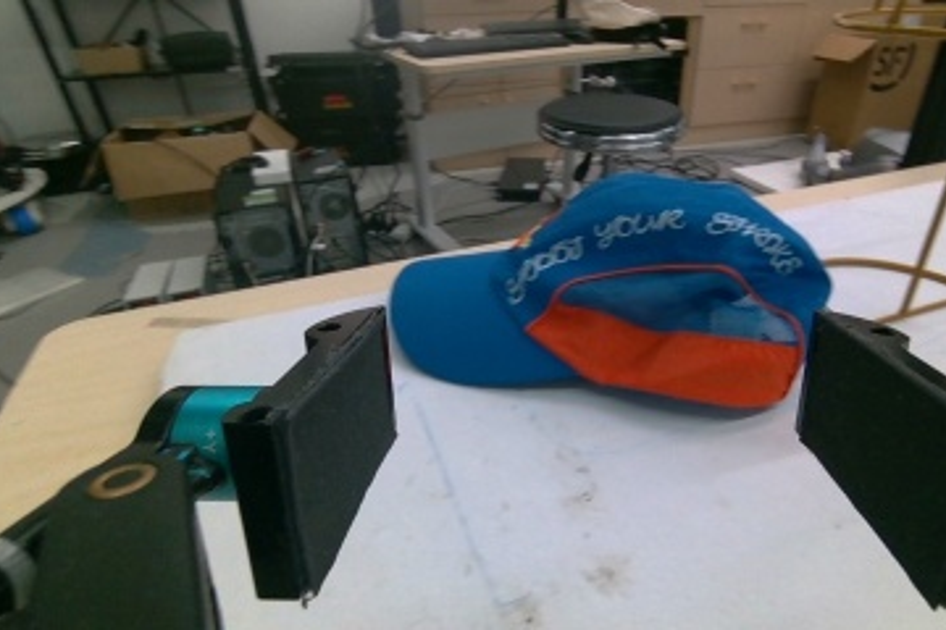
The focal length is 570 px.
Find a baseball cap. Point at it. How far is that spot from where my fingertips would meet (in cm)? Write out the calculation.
Where the fingertips would meet: at (590, 352), depth ≈ 11.4 cm
Baseball cap: at (603, 282), depth ≈ 31.5 cm
Ahead = object depth - fingertip depth = 31.5 - 11.4 = 20.1 cm
Right of the fingertips ≈ 2.4 cm
Down from the fingertips ≈ -2.5 cm
Total distance = √(ahead² + right² + down²) = √(20.1² + 2.4² + (-2.5)²) = 20.4 cm
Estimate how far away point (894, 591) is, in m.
0.219
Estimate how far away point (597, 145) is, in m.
1.135
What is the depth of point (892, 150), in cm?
205.6
